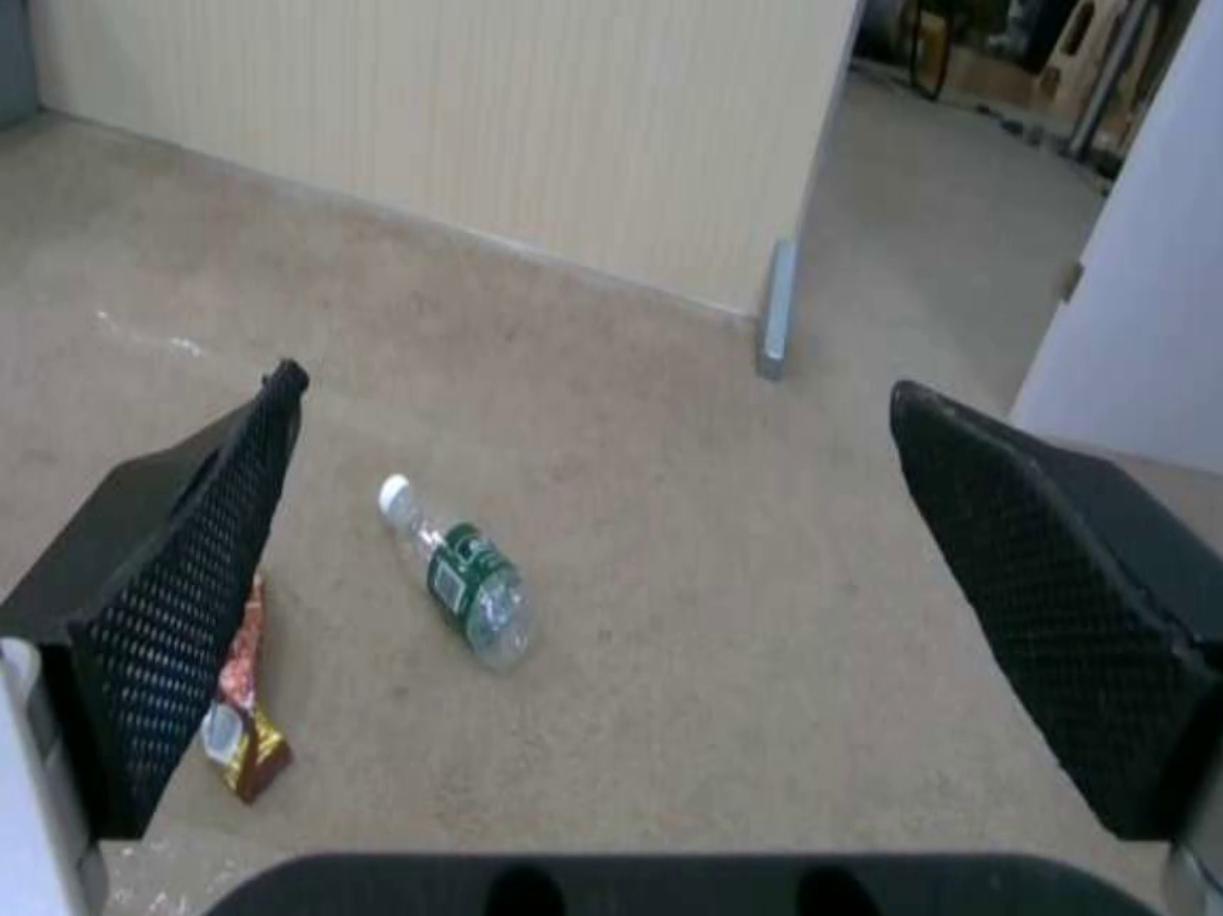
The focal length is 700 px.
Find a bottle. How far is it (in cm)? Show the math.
Position in the image: (468, 584)
Edges: (426, 586), (492, 542)
Size in the image = √((492 - 426)² + (586 - 542)²) = 79 px
Actual size ≈ 6.1 cm
Distance = focal length × actual size / size in the image = 700 × 6.1 / 79 = 54.1 cm
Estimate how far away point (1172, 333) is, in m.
0.962
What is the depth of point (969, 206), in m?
1.884
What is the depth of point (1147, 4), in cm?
258.0
